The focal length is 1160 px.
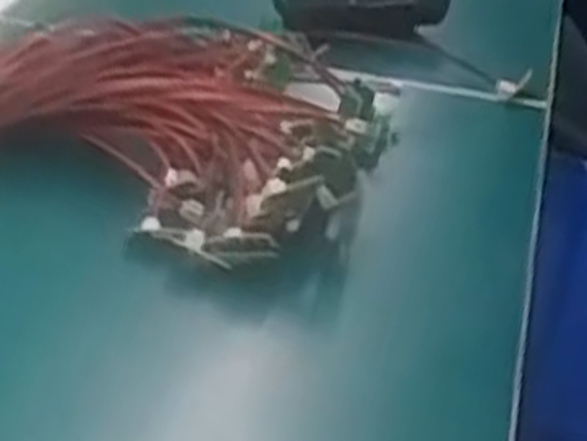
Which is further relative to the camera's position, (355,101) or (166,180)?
(355,101)

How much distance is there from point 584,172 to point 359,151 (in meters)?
0.470

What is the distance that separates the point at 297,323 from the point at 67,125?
152 millimetres

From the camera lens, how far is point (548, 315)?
100.4cm

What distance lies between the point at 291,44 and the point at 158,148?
4.94 inches

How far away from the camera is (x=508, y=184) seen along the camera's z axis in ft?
2.024

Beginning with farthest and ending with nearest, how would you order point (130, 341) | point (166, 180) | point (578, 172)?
point (578, 172) → point (166, 180) → point (130, 341)

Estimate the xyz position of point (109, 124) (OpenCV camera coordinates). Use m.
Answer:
(-0.088, -0.047, 0.554)

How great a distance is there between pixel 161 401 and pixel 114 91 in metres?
0.181

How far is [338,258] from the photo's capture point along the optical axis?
0.555m

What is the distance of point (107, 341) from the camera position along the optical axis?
479 millimetres

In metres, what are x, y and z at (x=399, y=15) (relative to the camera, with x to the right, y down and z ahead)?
(0.067, -0.129, 0.748)

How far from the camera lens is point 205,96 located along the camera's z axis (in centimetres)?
56.3

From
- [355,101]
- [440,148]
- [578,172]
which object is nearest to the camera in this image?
[355,101]

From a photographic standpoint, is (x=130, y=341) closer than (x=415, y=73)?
Yes

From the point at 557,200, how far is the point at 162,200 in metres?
0.518

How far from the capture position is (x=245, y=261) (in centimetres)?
50.8

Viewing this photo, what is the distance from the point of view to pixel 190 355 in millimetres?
474

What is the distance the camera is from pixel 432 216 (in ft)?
1.943

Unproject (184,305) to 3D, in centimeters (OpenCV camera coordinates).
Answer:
(-4.8, 3.7, 50.1)

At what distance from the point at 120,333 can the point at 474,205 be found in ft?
0.700

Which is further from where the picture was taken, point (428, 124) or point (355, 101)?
point (428, 124)

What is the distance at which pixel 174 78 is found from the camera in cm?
57.6
